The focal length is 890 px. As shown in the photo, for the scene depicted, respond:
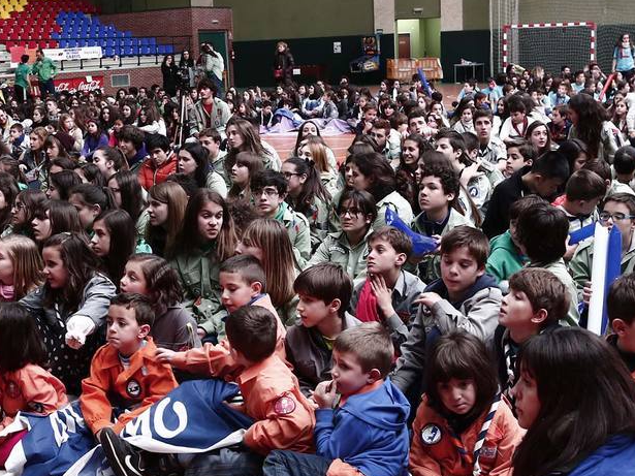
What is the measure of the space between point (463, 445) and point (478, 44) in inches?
865

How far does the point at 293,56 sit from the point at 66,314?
73.8 ft

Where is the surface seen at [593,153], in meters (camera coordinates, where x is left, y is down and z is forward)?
(-2.13, -0.65, 7.05)

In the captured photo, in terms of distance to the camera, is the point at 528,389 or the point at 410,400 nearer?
the point at 528,389

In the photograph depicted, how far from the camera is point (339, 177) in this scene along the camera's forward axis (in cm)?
774

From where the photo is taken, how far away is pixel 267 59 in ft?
89.4

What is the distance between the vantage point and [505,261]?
16.1 feet

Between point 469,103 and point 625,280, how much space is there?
858cm

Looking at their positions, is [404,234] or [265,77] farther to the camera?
[265,77]

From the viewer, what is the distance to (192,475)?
3.93m

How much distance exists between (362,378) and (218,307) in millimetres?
1949

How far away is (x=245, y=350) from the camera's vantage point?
3.87 meters

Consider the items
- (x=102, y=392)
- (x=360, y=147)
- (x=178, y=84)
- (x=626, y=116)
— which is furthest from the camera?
(x=178, y=84)

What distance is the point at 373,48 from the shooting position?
83.5ft

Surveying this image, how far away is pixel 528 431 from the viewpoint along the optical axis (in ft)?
7.86

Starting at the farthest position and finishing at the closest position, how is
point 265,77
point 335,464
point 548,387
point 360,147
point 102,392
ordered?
point 265,77 > point 360,147 > point 102,392 > point 335,464 > point 548,387

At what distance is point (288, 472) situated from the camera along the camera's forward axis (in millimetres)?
3619

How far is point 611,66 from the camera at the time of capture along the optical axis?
72.2 ft

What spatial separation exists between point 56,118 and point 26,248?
828cm

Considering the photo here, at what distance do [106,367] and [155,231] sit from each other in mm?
1581

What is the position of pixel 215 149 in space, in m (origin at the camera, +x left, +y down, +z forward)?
(1.01, -0.87, 8.72)

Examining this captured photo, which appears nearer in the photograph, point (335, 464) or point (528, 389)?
point (528, 389)

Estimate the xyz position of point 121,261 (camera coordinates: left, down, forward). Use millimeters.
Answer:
(1199, 145, 5386)
